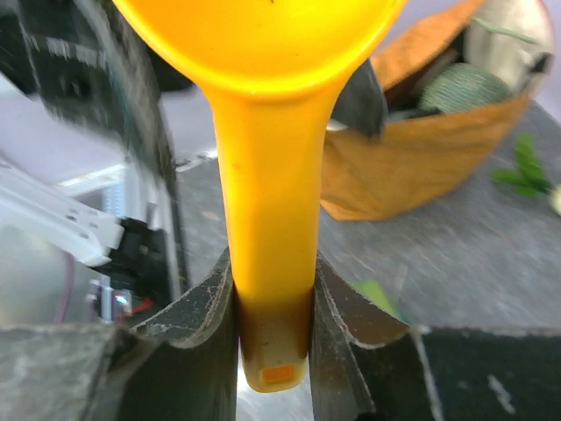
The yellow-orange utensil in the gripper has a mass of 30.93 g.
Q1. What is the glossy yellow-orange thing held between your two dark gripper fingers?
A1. A plastic scoop or ladle-like utensil

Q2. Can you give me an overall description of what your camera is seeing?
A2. My dark gripper fingers are holding a glossy yellow-orange plastic utensil upright, close to the camera. Behind it is a grey mottled surface with an open orange-brown container holding several items, and something green and leafy at the right. Blurry metal and dark equipment fills the left side.

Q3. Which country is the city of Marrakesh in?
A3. Marrakesh is in Morocco.

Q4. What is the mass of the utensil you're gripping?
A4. 30.93 g

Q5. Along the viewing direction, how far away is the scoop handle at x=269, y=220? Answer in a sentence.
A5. It's about 3.5 inches away.

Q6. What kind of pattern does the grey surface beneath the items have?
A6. Mottled, speckled grey

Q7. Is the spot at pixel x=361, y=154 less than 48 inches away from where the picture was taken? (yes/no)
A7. yes

